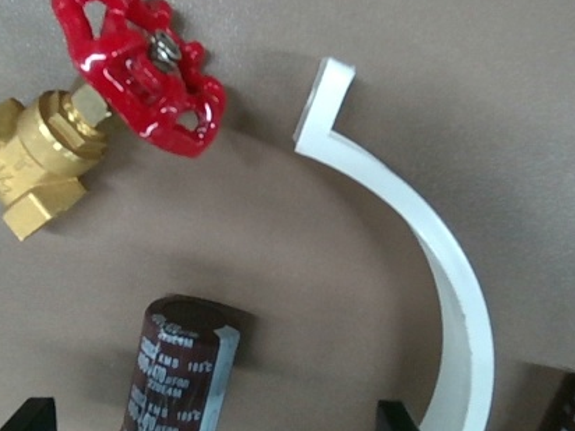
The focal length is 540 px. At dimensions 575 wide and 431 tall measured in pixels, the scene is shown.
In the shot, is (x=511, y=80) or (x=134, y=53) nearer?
(x=134, y=53)

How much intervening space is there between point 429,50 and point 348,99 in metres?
0.028

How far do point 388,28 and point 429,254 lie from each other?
6.8 centimetres

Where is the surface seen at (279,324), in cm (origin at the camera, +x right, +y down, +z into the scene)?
(-0.3, 3.7, 18.2)

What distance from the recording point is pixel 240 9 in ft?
0.522

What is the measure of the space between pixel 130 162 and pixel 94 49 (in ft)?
0.188

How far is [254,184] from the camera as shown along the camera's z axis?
171 millimetres

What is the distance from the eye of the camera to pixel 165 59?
0.430 ft

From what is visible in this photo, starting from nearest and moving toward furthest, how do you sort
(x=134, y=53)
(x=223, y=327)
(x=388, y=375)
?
(x=134, y=53), (x=223, y=327), (x=388, y=375)

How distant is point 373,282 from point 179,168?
0.073 meters

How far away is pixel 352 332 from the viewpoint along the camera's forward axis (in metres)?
0.183

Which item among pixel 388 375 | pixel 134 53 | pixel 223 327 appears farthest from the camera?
pixel 388 375

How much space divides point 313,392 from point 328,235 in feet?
0.186

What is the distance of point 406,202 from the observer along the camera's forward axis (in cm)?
14.8

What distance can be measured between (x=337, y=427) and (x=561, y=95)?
0.430 ft

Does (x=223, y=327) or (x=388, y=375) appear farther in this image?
(x=388, y=375)

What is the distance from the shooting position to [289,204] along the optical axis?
17.3 cm

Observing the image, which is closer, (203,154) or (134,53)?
(134,53)

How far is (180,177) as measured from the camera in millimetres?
169

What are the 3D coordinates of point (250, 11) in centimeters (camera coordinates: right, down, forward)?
(-1.1, -6.0, 15.9)

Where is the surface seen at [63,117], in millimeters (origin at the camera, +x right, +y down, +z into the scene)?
(-58, -25, 137)

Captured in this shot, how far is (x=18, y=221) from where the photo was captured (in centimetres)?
14.6

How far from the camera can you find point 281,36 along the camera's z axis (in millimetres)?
161
